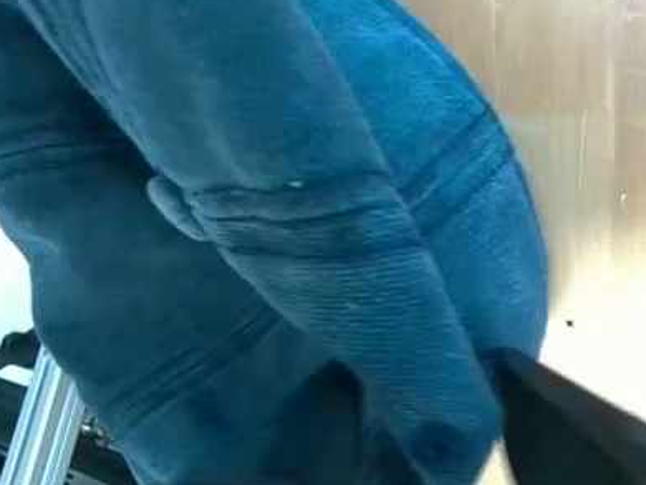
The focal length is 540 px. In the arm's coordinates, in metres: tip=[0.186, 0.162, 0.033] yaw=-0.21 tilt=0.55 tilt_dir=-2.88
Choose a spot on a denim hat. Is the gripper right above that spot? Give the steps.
Denim hat: pixel (423, 403)
Going straight down, the gripper lands at: (441, 381)
Offset right in the image ≈ 0.001 m
Offset up in the image ≈ 0.007 m (measured parallel to the ground, though from here the point appears below the landing spot)
Image right, in the arm's axes = (cos(yaw), sin(yaw)) = (cos(-0.21), sin(-0.21)) = (0.978, -0.208)
Image up, in the arm's axes = (-sin(yaw), cos(yaw)) = (0.208, 0.978)
Move = offset right × image right + offset up × image up = 0.001 × (0.978, -0.208) + 0.007 × (0.208, 0.978) = (0.002, 0.007) m
Target = tip + move = (0.186, 0.162) + (0.002, 0.007) = (0.188, 0.169) m
Length of the move = √(0.002² + 0.007²) = 0.007 m
Lined up (within 0.02 m)? 0.007 < 0.02, so yes
